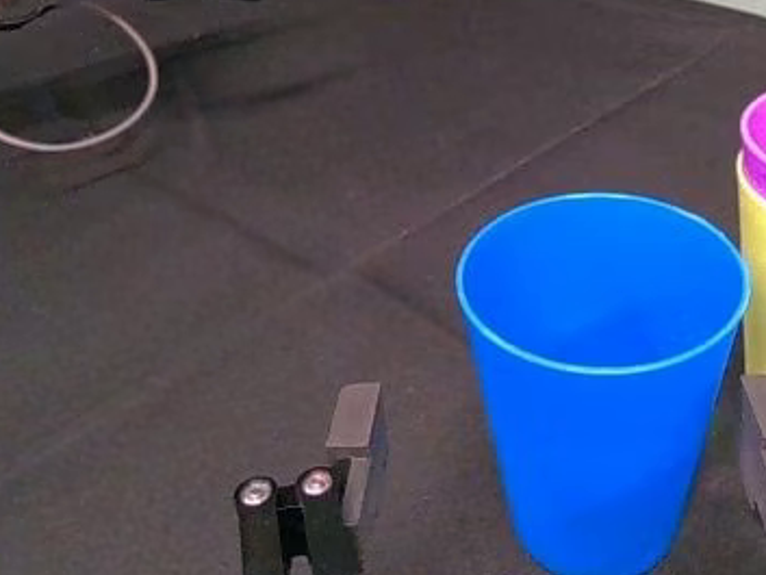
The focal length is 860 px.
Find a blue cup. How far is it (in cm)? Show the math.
Location: (606, 300)
Edges: (581, 195), (664, 554)
Size in pixels = sqrt((664 - 581)^2 + (554 - 195)^2) = 368 px
Real size: about 9.2 cm
Depth = focal length * real size / size in pixels = 860 * 9.2 / 368 = 21.5 cm
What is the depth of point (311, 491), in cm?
15.4
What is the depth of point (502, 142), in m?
0.408
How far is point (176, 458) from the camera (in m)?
0.250
